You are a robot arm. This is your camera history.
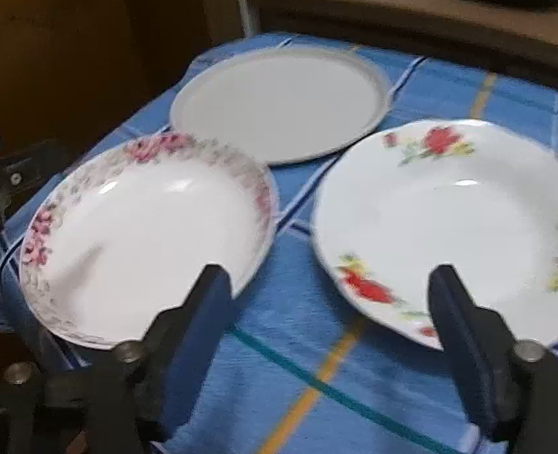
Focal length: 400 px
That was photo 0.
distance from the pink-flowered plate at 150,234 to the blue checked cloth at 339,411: 16.4 centimetres
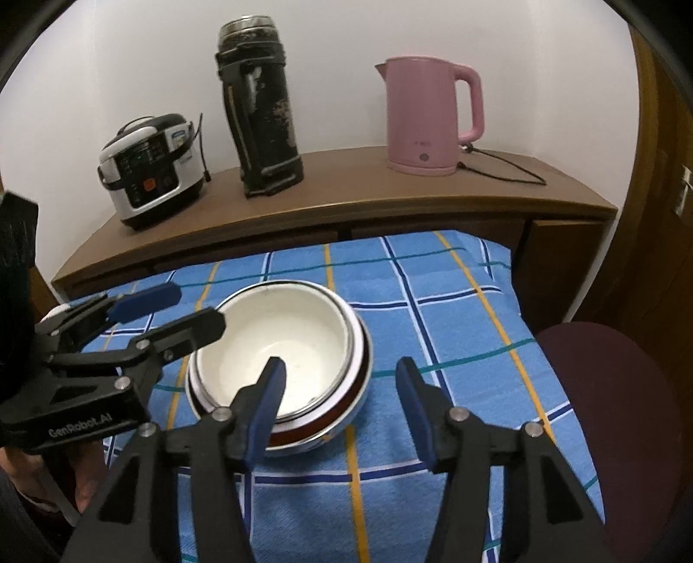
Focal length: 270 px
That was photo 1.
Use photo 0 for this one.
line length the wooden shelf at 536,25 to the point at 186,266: 43.7 centimetres
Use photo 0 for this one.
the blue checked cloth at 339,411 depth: 17.2 centimetres
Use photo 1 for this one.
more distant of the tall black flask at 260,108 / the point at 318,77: The point at 318,77
